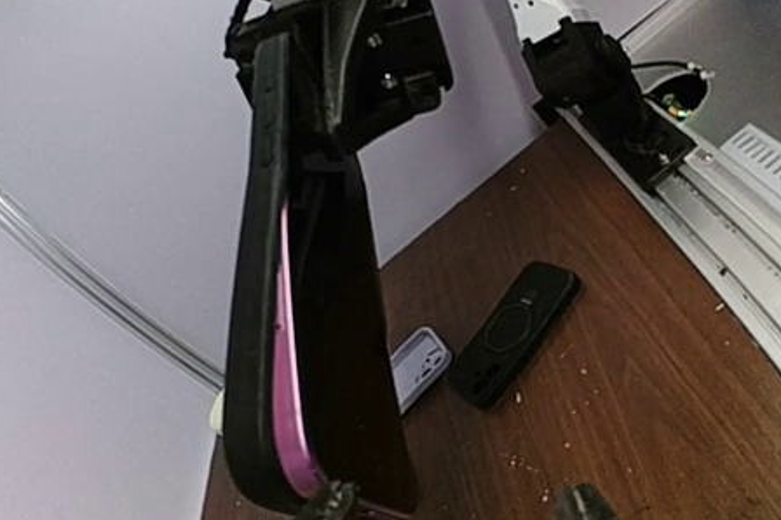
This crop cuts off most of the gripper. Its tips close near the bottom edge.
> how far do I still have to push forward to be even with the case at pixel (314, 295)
0.061 metres
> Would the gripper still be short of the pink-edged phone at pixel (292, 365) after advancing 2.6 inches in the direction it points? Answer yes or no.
no
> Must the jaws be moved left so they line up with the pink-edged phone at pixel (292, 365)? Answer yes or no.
yes
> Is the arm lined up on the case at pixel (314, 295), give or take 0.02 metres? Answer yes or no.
no
